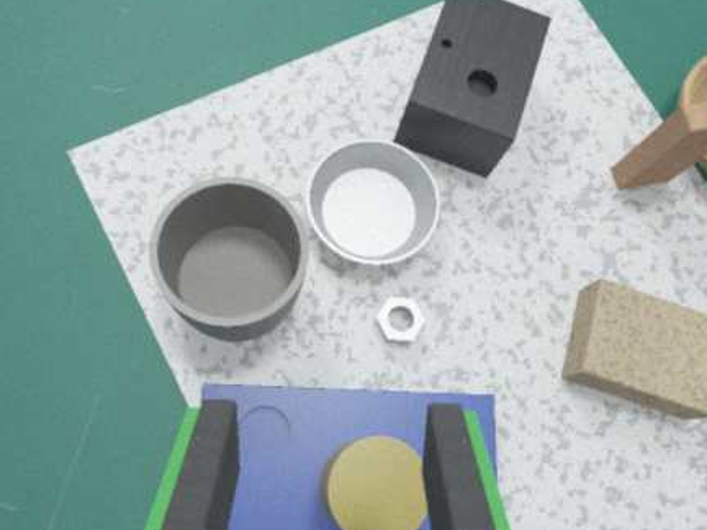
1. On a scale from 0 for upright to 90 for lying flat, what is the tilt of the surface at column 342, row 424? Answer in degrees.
90 deg
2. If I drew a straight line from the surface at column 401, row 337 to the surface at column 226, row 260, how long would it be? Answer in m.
0.088m
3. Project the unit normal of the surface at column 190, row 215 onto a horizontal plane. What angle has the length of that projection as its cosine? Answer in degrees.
2 deg
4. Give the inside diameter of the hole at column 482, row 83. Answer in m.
0.015m
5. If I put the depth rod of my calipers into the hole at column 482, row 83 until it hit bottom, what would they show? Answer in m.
0.009m
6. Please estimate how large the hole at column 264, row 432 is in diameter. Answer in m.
0.022m
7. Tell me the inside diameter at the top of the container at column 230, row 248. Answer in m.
0.056m
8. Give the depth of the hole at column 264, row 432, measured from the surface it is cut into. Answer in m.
0.004m
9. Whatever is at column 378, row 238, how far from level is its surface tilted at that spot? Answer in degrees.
0 deg
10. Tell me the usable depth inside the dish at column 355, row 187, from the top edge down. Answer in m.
0.015m
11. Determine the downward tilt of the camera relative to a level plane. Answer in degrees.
72 deg
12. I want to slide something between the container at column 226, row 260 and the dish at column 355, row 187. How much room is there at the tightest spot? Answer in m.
0.011m
